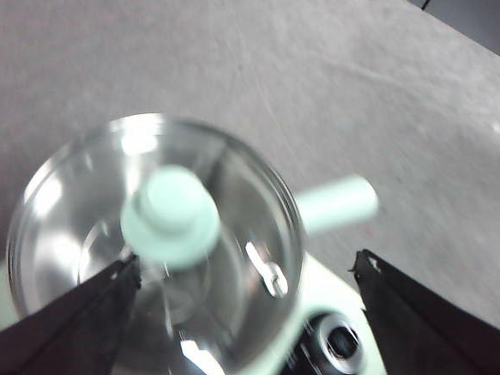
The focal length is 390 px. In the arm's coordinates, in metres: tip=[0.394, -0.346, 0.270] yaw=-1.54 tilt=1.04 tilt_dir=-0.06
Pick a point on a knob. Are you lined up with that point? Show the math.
Knob: at (171, 216)
Going straight down, the gripper lands at: (222, 343)
Error right in the image ≈ -0.030 m
Error up in the image ≈ 0.043 m
Image right, in the arm's axes = (cos(yaw), sin(yaw)) = (cos(-1.54), sin(-1.54)) = (0.031, -1.000)
Image up, in the arm's axes = (-sin(yaw), cos(yaw)) = (1.000, 0.031)
Move = error right × image right + error up × image up = -0.030 × (0.031, -1.000) + 0.043 × (1.000, 0.031) = (0.042, 0.031) m
New position = tip + move = (0.394, -0.346) + (0.042, 0.031) = (0.436, -0.315) m
Length of the move = √(0.042² + 0.031²) = 0.052 m
Lined up (within 0.02 m)? 0.052 ≥ 0.02, so no
